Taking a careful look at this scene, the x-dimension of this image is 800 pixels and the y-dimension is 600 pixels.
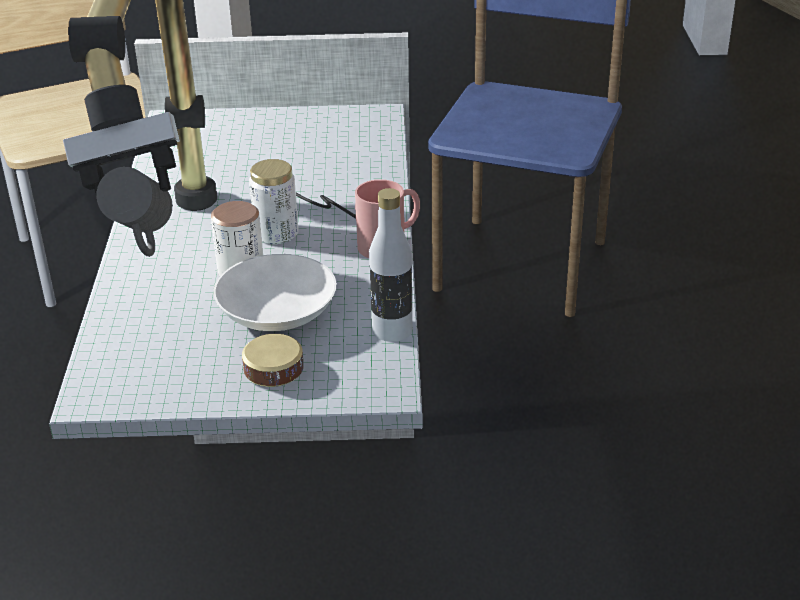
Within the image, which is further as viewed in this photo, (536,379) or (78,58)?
(536,379)

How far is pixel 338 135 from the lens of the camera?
232.0 centimetres

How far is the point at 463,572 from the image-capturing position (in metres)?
2.579

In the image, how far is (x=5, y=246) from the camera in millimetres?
3665

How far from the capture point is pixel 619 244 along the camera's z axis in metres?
3.615

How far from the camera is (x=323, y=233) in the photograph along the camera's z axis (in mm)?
2034

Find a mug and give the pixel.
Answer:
(135, 204)

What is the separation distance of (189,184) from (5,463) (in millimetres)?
1138

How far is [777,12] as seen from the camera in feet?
16.537

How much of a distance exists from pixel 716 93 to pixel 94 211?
2.234 meters

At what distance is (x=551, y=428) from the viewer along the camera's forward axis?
2.949 metres

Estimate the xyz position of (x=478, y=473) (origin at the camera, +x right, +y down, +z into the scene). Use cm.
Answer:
(18.1, 40.0, 282.5)

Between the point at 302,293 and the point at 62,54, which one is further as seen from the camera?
the point at 62,54

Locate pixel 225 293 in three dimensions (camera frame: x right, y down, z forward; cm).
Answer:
(-26.3, -1.0, 184.8)

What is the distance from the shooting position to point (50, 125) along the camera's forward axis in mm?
3298

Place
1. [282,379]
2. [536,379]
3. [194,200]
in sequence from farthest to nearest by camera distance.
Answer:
1. [536,379]
2. [194,200]
3. [282,379]

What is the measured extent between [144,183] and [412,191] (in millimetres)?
607

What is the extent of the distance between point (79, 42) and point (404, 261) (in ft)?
1.715

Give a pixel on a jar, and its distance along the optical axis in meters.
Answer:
(275, 200), 1.955 meters
